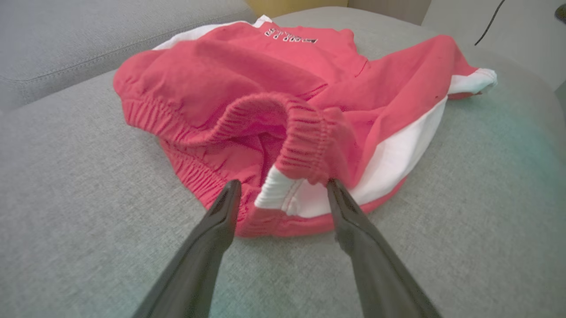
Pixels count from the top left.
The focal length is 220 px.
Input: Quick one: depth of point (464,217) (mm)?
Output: about 135 mm
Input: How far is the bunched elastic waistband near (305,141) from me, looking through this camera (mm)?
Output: about 86 mm
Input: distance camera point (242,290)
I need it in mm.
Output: about 99 mm
